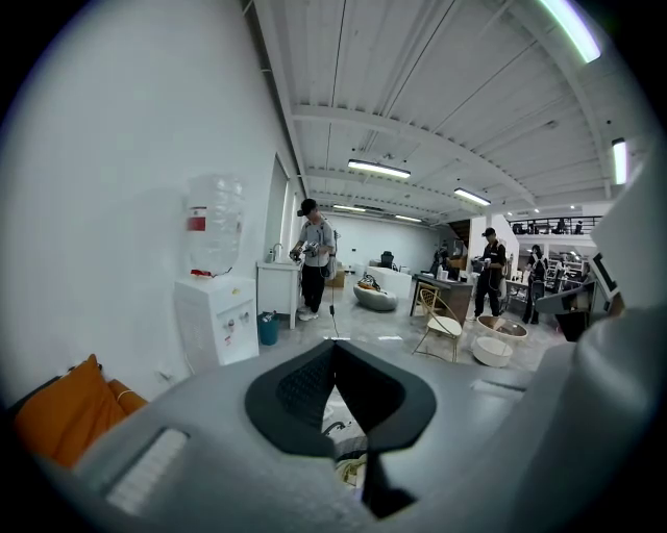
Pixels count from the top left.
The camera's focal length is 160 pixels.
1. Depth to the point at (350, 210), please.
approx. 4.9 m
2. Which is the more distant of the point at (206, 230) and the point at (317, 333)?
the point at (317, 333)
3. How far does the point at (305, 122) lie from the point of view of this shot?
approx. 1.8 m
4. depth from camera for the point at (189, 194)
approx. 0.5 m
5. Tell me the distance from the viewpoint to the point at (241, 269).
approx. 1.3 m
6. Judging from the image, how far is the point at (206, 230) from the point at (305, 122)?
approx. 2.3 m
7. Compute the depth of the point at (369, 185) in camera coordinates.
approx. 3.8 m
